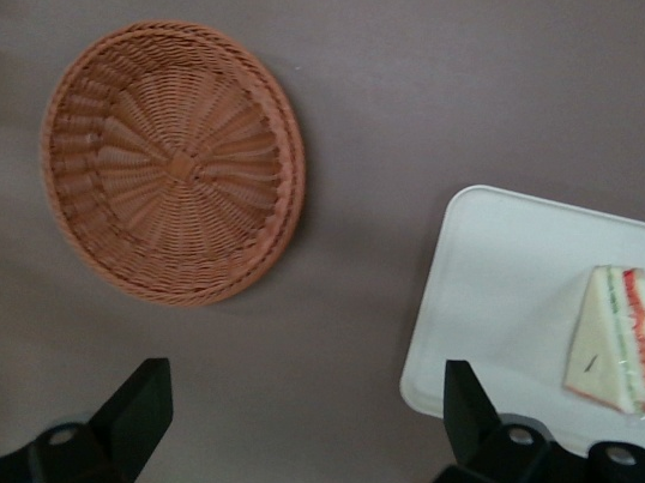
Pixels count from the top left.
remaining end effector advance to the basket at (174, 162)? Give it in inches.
approximately 14.5 in
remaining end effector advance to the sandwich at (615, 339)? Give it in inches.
approximately 10.8 in
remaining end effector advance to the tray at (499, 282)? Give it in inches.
approximately 12.8 in
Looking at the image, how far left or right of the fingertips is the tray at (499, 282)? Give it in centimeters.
right: 17.8 cm
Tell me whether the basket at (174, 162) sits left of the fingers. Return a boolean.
true
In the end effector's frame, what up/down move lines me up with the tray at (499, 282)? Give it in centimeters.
down: 7.4 cm
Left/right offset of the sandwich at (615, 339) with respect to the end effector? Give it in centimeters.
right: 28.0 cm
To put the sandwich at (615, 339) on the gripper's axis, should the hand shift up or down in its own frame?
down
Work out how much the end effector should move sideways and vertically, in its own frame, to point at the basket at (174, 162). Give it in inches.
left: 7.0 in, up: 2.1 in
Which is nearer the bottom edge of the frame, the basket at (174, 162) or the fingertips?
the fingertips
